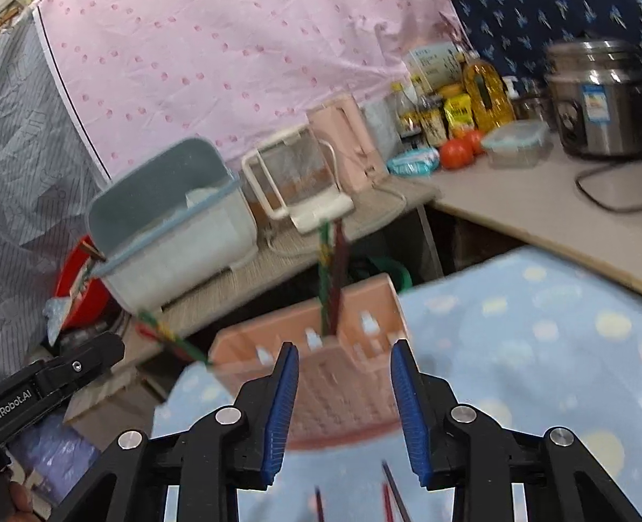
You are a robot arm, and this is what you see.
A straight line from the surface at (96, 188) to the surface at (271, 507) would be 0.914 m long.
As for the surface at (266, 29) and the surface at (192, 225), the farther away is the surface at (266, 29).
Relative to the surface at (271, 507), the surface at (96, 188) is further back by 0.514 m.
Going straight from the surface at (497, 27) to the surface at (266, 29) covers 0.742 m.
Of the two, the surface at (497, 27) and the surface at (194, 495), the farther is the surface at (497, 27).
From where the picture was taken, the surface at (336, 254) is about 0.280 m away.
